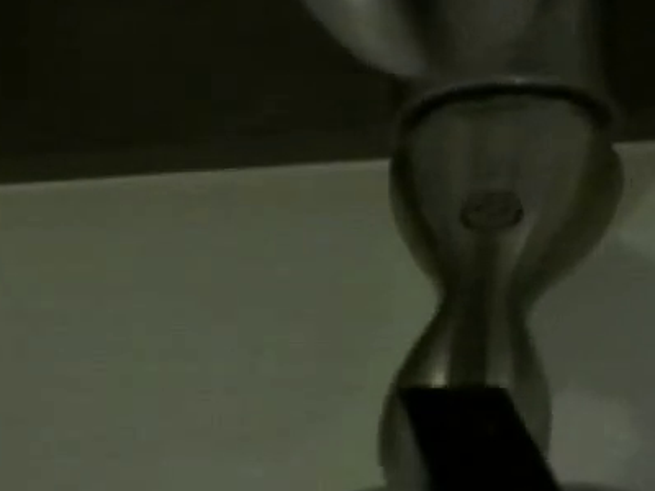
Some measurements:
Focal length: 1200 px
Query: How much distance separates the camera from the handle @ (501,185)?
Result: The distance between the lens and the handle @ (501,185) is 245mm.
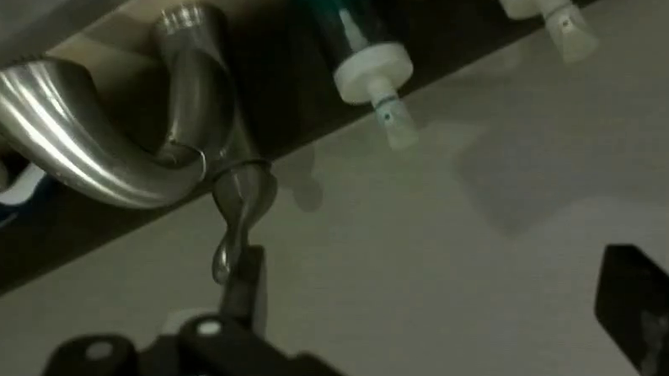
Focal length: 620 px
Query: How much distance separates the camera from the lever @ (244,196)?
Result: The distance between the lens and the lever @ (244,196) is 441mm.
